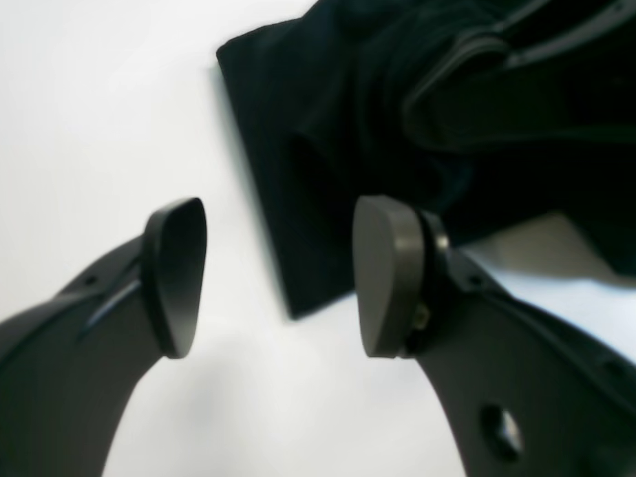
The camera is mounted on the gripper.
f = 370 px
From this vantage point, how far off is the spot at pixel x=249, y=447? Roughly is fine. 6 in
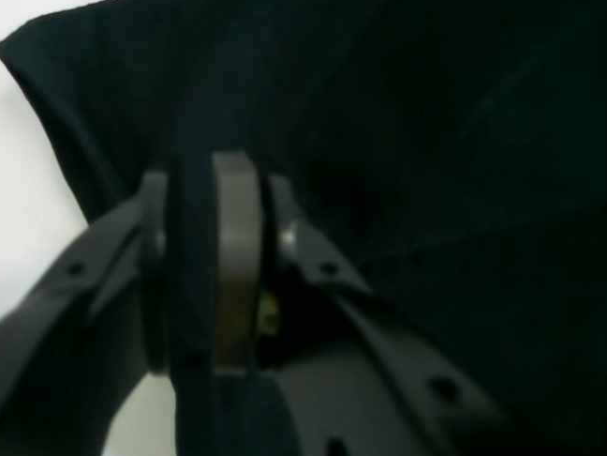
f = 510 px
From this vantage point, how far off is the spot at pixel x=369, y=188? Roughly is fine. 6 in
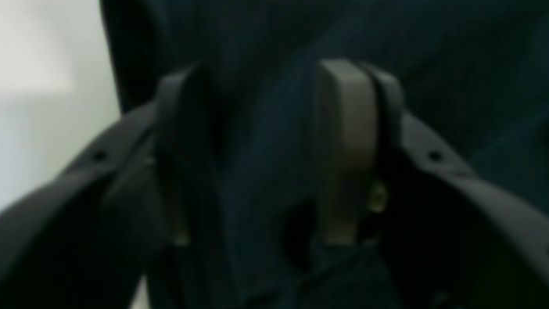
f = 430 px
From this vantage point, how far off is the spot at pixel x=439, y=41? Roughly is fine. 6 in
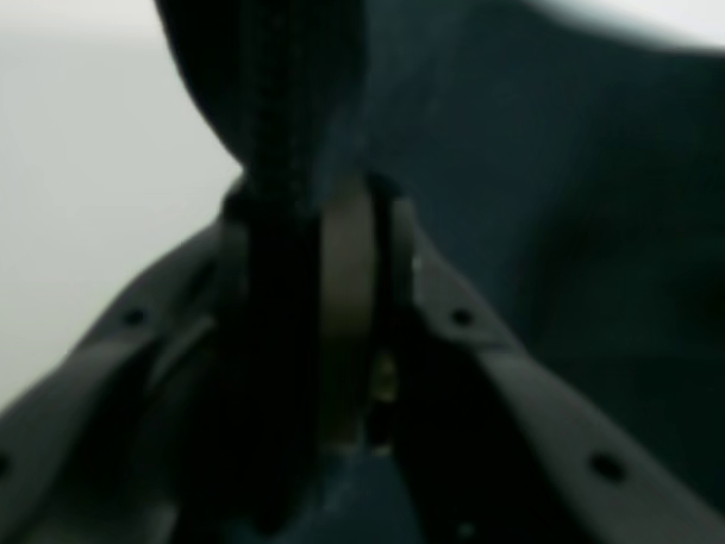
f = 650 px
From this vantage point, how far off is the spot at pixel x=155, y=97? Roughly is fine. 10 in
